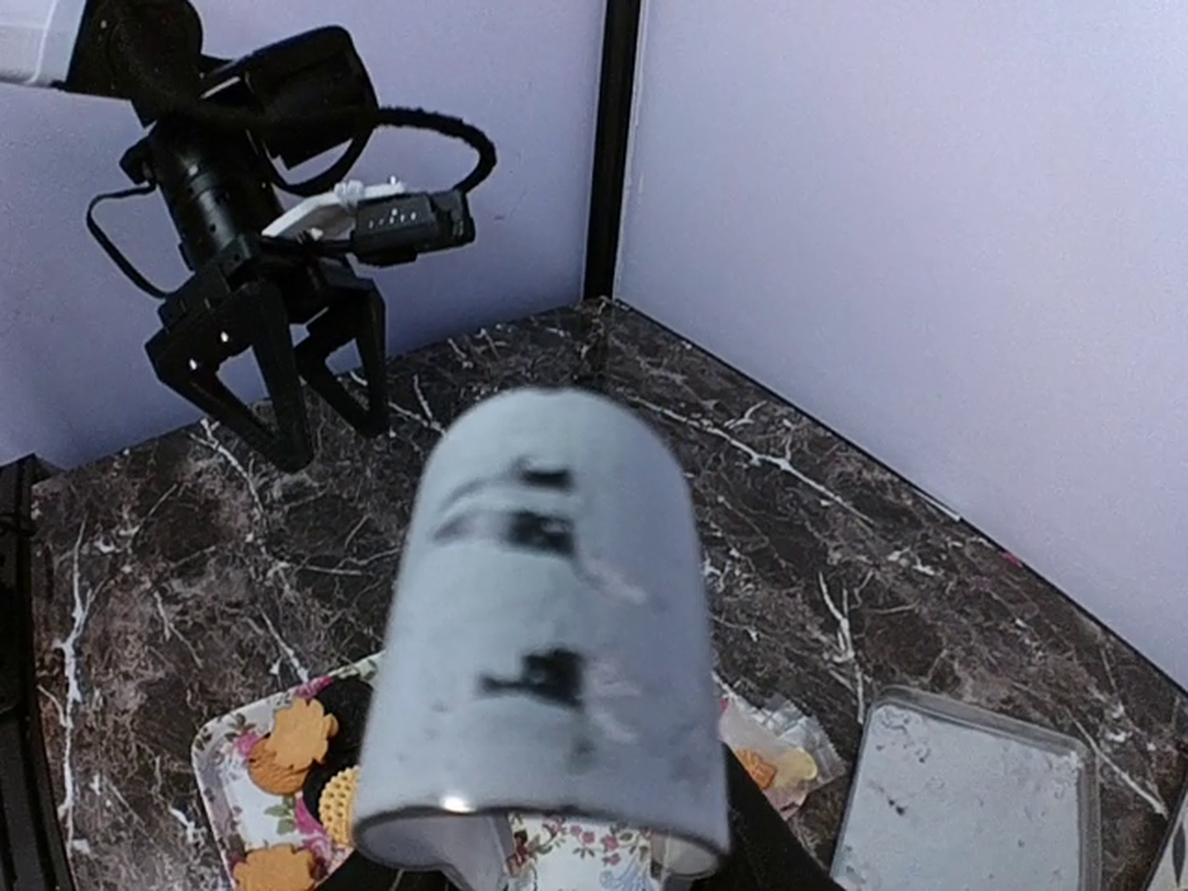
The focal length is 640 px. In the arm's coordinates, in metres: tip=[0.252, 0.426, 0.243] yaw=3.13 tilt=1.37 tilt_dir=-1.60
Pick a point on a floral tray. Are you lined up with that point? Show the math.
Floral tray: at (242, 825)
Spot straight below the gripper: (578, 769)
Error right in the picture ≈ -0.160 m
Error up in the picture ≈ 0.045 m (measured in the arm's xy plane; from this camera angle, the point appears below the landing spot)
Picture right, in the arm's axes = (cos(yaw), sin(yaw)) = (cos(3.13), sin(3.13)) = (-1.000, 0.012)
Picture up, in the arm's axes = (-sin(yaw), cos(yaw)) = (-0.012, -1.000)
Move = error right × picture right + error up × picture up = -0.160 × (-1.000, 0.012) + 0.045 × (-0.012, -1.000) = (0.159, -0.047) m
Target = tip + move = (0.252, 0.426) + (0.159, -0.047) = (0.411, 0.379) m
Length of the move = √(0.159² + (-0.047)²) = 0.166 m
Lined up (within 0.02 m)? 0.166 ≥ 0.02, so no
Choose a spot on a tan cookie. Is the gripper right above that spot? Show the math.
Tan cookie: at (283, 867)
Spot straight below the gripper: (578, 769)
Error right in the picture ≈ -0.125 m
Error up in the picture ≈ 0.024 m (measured in the arm's xy plane; from this camera angle, the point appears below the landing spot)
Picture right, in the arm's axes = (cos(yaw), sin(yaw)) = (cos(3.13), sin(3.13)) = (-1.000, 0.012)
Picture up, in the arm's axes = (-sin(yaw), cos(yaw)) = (-0.012, -1.000)
Move = error right × picture right + error up × picture up = -0.125 × (-1.000, 0.012) + 0.024 × (-0.012, -1.000) = (0.125, -0.026) m
Target = tip + move = (0.252, 0.426) + (0.125, -0.026) = (0.377, 0.400) m
Length of the move = √(0.125² + (-0.026)²) = 0.128 m
Lined up (within 0.02 m)? 0.128 ≥ 0.02, so no
